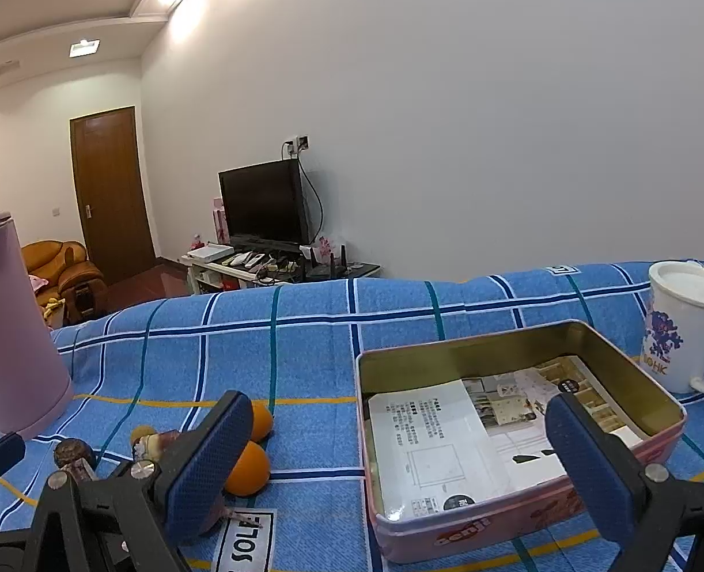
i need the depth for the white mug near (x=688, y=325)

I'd say 18.2 centimeters.

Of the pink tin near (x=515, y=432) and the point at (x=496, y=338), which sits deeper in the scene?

Looks like the point at (x=496, y=338).

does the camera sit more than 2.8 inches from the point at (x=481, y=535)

Yep

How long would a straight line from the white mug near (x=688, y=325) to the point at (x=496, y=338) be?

roughly 16.9 centimeters

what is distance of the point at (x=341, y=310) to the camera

34.0 centimeters or so.

